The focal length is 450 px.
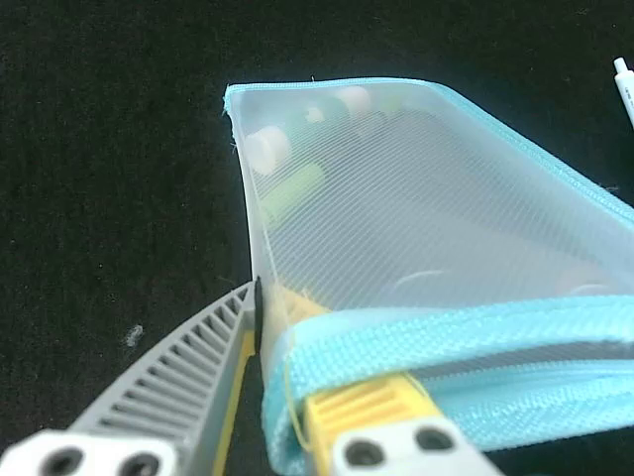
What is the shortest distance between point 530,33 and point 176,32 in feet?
0.74

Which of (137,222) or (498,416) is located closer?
(498,416)

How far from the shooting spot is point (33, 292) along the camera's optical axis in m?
0.25

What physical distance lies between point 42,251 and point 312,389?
222 millimetres

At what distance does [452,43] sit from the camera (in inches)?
11.37

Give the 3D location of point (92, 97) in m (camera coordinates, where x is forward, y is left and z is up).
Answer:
(0.270, 0.127, 0.080)

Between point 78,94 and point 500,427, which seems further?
point 78,94

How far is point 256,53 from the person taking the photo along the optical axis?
280 mm

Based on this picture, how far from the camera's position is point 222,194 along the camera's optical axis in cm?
26.5

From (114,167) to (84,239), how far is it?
4.5 cm

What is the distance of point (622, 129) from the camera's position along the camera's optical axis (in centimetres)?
28.7

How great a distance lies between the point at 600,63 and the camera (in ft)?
0.96

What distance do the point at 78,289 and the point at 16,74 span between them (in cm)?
13.5

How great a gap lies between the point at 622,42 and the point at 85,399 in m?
0.40

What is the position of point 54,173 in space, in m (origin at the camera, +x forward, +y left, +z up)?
(0.261, 0.145, 0.034)

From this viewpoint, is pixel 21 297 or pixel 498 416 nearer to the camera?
pixel 498 416

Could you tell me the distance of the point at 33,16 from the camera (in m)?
0.28

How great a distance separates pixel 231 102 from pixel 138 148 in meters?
0.06

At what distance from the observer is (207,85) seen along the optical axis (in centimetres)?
27.5

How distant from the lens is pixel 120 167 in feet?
0.87

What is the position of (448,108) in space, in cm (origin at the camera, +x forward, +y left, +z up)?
(28.7, -9.0, 7.8)
